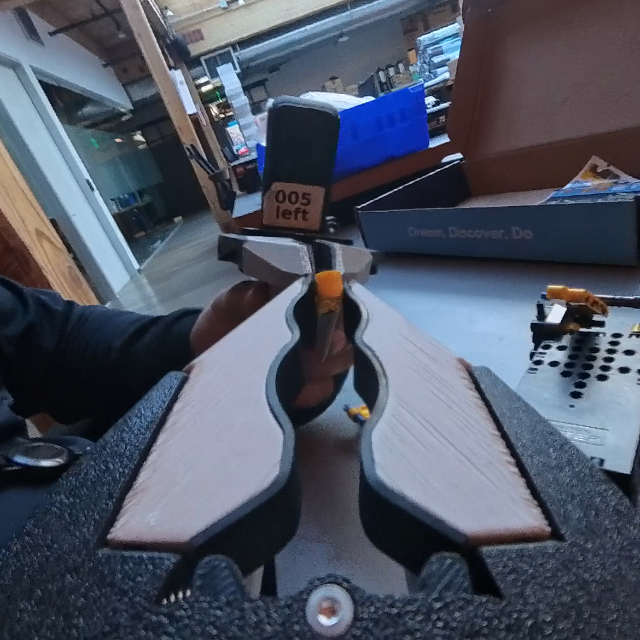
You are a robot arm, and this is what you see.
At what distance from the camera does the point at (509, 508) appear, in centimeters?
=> 6.6 centimetres
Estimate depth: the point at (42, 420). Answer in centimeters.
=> 62.5 centimetres
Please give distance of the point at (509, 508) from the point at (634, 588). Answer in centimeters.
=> 1.7 centimetres
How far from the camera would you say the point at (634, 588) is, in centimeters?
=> 5.6 centimetres
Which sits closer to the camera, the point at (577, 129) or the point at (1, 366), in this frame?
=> The point at (1, 366)
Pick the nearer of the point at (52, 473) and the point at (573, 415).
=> The point at (573, 415)
